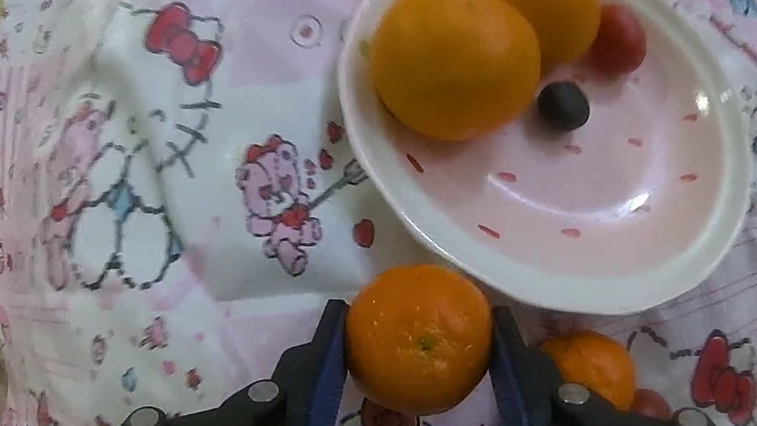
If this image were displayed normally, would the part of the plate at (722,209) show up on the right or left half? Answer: right
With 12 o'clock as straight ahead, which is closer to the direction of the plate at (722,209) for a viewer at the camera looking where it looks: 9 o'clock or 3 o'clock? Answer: 3 o'clock
